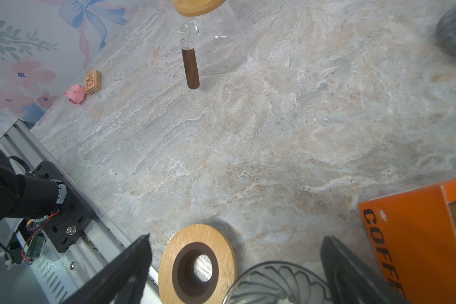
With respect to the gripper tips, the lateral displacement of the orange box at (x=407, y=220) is 14.2 cm to the right.
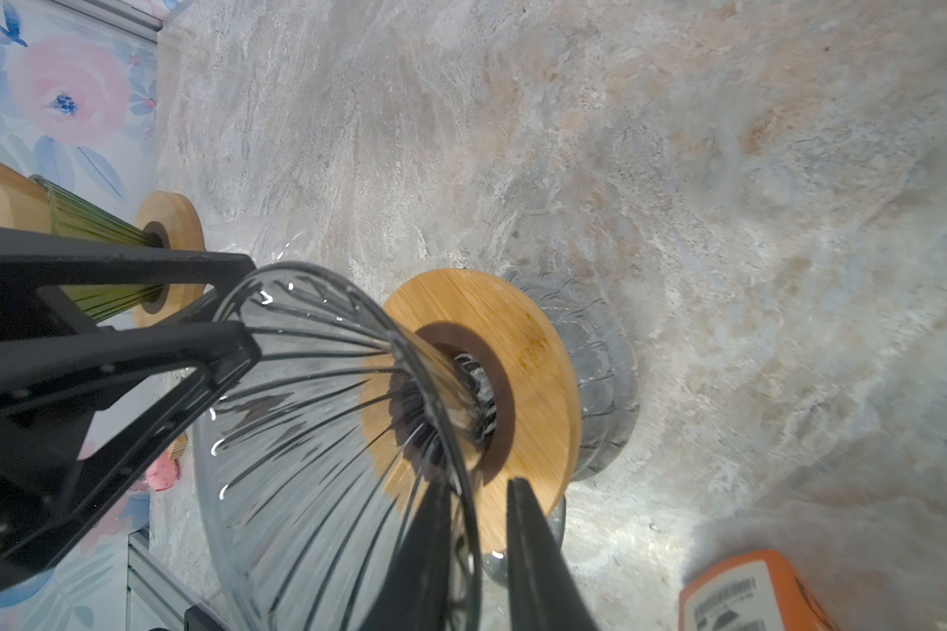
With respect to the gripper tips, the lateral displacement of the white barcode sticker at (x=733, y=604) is 10.5 cm to the right.
